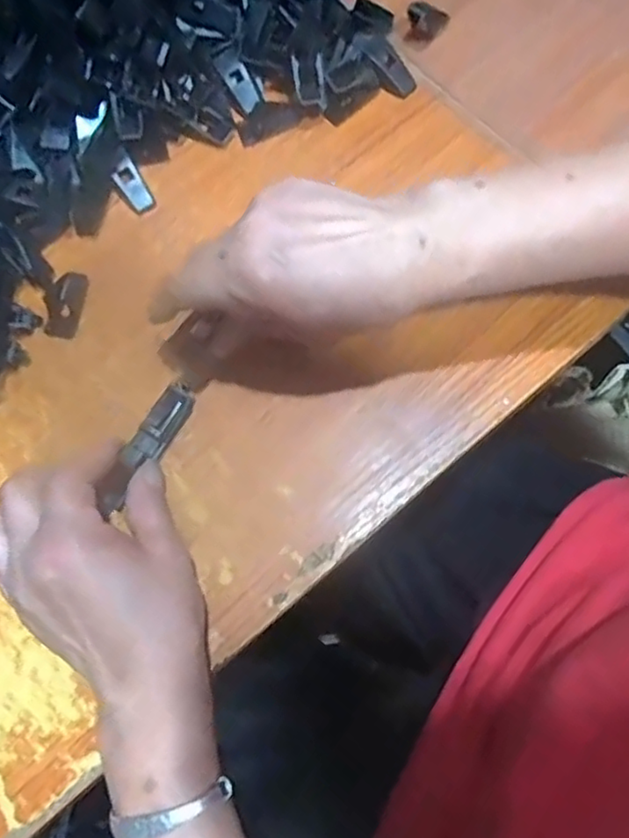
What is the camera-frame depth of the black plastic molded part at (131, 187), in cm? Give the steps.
Edge pixels: (120, 156), (150, 211)
Actual span parallel to the image plane: about 4.0 cm
Span in the image = sqrt((150 - 120)^2 + (211 - 156)^2) = 63 px
Focal length: about 640 px
Depth = focal length * actual span / span in the image = 640 * 4.0 / 63 = 40.6 cm
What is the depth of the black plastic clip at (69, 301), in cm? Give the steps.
Edge pixels: (71, 272), (55, 337)
Actual span parallel to the image plane: about 4.1 cm
Span in the image = sqrt((71 - 55)^2 + (337 - 272)^2) = 67 px
Depth = focal length * actual span / span in the image = 640 * 4.1 / 67 = 39.2 cm
